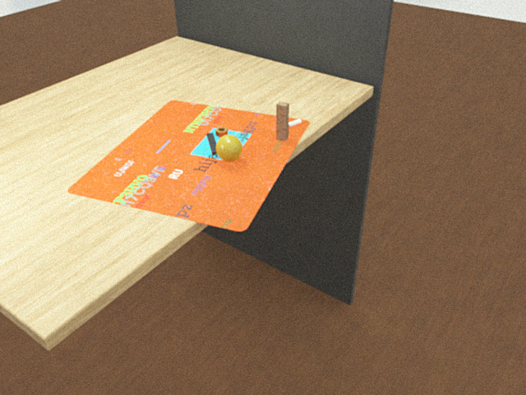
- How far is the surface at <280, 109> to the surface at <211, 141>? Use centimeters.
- approx. 17.2 cm
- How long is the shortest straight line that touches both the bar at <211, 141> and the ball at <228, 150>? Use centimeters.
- approx. 1.3 cm
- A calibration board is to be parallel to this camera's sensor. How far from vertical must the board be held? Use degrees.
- approx. 36°
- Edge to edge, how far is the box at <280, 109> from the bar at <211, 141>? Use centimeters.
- approx. 13.7 cm
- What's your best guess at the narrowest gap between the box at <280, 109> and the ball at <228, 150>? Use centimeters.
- approx. 10.4 cm
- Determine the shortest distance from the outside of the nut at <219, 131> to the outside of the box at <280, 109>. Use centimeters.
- approx. 11.6 cm
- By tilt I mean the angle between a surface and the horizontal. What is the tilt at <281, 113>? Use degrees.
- approx. 90°
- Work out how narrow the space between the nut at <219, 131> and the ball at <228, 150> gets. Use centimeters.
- approx. 7.3 cm
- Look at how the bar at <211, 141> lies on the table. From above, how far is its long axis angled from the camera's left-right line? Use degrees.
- approx. 77°
